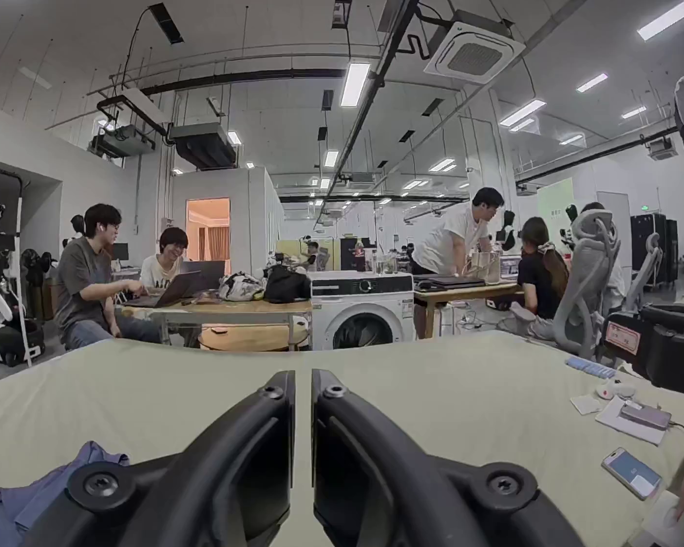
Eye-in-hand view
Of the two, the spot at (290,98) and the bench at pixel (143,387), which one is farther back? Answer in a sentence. My answer is the spot at (290,98).
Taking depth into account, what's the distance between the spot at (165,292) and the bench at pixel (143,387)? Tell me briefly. About 0.59 m apart.
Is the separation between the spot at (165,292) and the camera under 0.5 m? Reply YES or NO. NO
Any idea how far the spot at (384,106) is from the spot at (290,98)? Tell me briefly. Roughly 2.69 m in a straight line.
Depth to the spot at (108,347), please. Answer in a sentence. That's 0.90 m.
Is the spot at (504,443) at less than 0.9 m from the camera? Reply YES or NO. YES
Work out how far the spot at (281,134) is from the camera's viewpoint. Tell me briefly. Maybe 7.80 m.
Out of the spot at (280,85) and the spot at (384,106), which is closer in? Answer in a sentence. The nearer one is the spot at (280,85).
